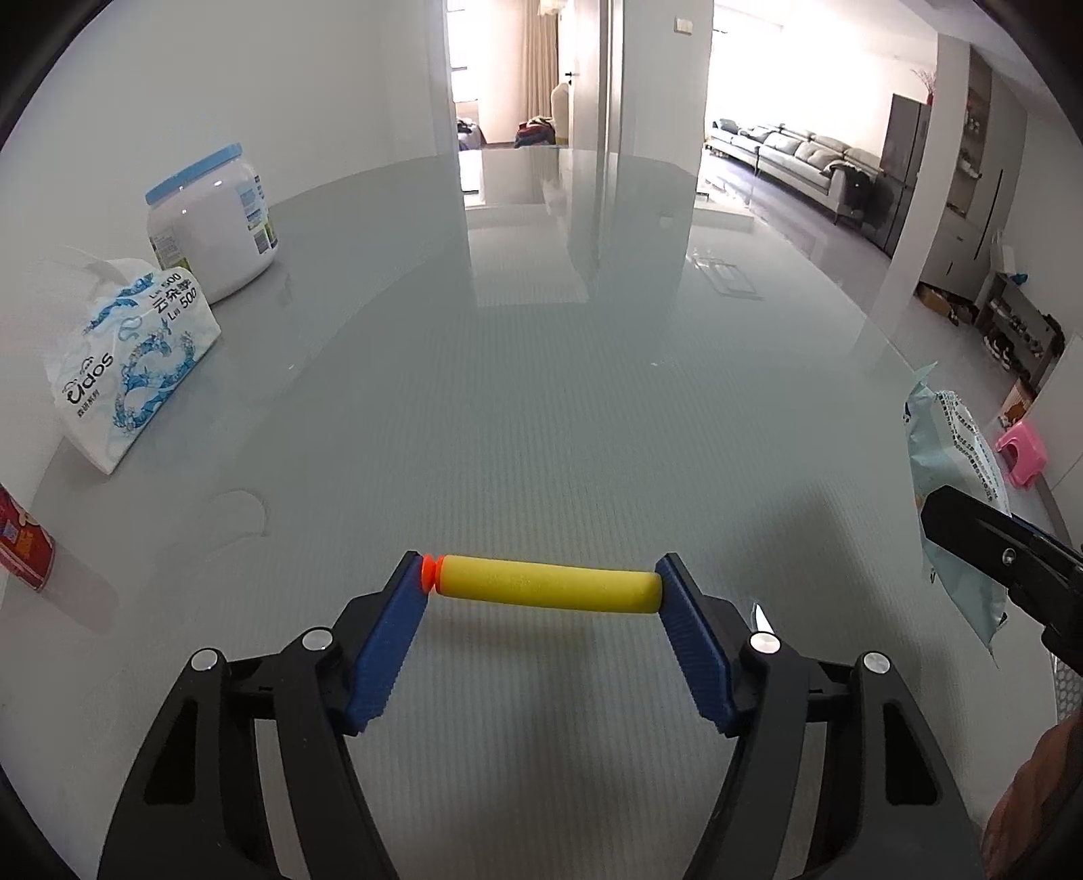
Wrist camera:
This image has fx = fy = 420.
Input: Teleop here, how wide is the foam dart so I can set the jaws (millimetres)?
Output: about 13 millimetres
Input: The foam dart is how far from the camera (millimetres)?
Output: about 112 millimetres
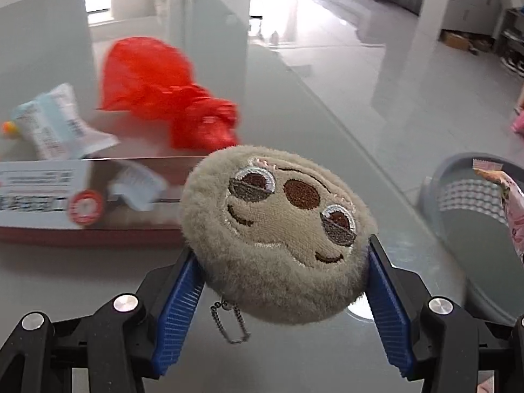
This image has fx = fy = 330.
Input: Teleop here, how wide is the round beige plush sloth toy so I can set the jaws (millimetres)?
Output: about 63 millimetres
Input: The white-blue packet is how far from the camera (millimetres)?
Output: about 239 millimetres
